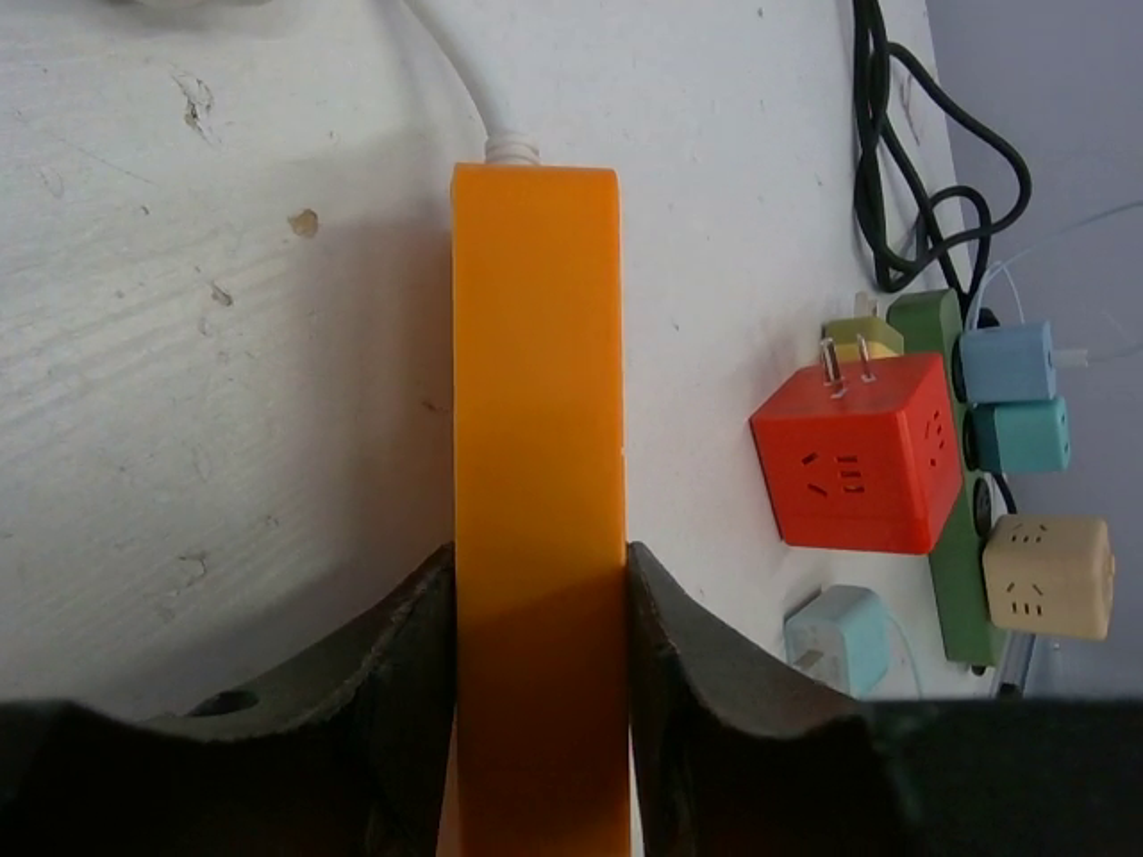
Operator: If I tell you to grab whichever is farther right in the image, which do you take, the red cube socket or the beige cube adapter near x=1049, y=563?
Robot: the beige cube adapter
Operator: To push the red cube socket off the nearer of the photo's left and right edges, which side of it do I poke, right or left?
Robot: left
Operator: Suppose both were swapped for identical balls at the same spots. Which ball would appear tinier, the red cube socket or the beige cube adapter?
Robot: the beige cube adapter
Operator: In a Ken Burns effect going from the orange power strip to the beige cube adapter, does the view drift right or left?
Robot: right
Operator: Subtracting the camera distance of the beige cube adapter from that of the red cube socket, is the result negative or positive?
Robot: negative
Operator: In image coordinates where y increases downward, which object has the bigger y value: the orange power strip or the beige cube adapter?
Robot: the beige cube adapter
